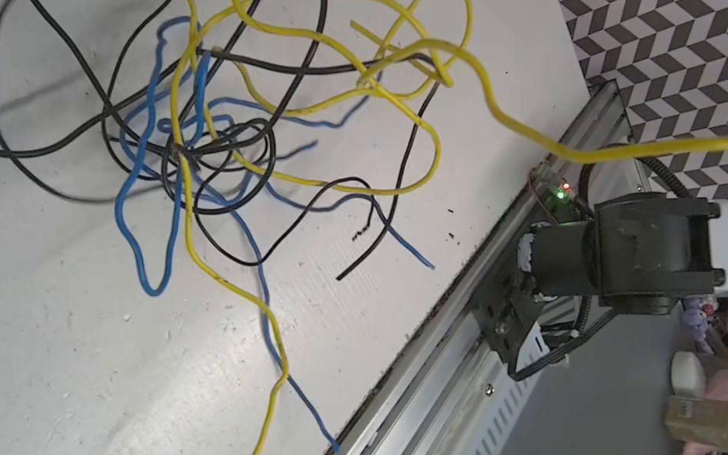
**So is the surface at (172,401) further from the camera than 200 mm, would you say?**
Yes.

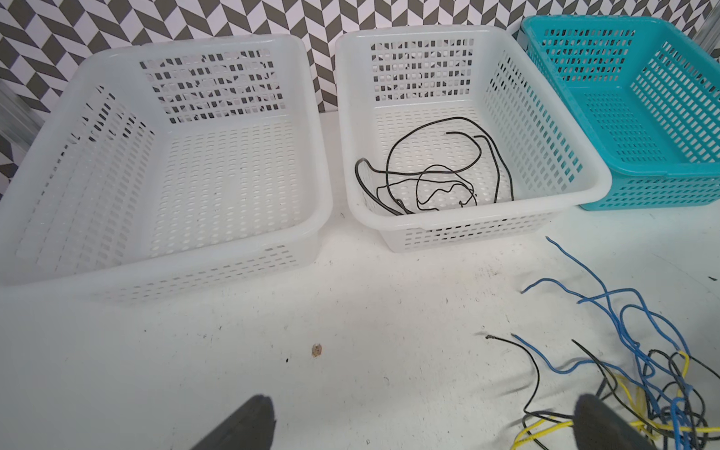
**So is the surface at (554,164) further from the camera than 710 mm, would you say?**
No.

